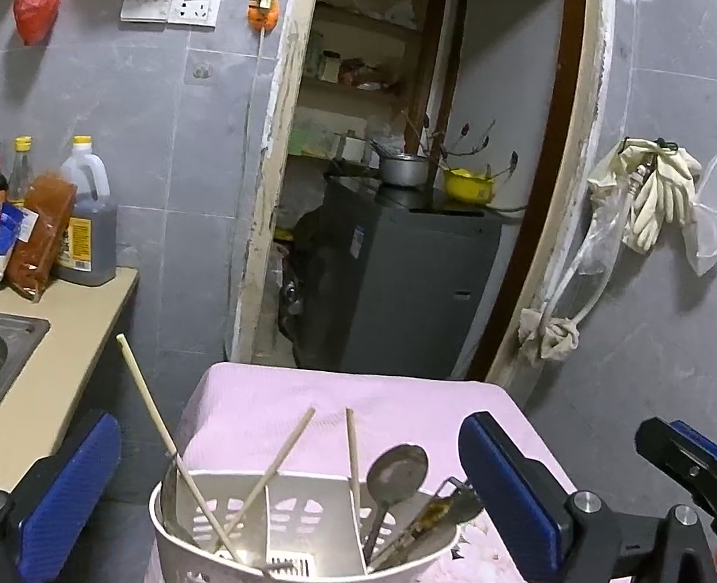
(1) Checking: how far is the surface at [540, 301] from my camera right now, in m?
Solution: 0.987 m
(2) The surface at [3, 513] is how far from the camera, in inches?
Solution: 1.9 in
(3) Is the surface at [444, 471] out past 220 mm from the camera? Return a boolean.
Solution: True
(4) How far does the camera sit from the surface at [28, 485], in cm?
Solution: 5.8 cm
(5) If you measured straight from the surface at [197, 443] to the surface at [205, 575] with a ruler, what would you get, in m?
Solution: 0.221 m
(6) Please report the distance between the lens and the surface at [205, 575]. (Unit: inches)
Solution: 7.0 in
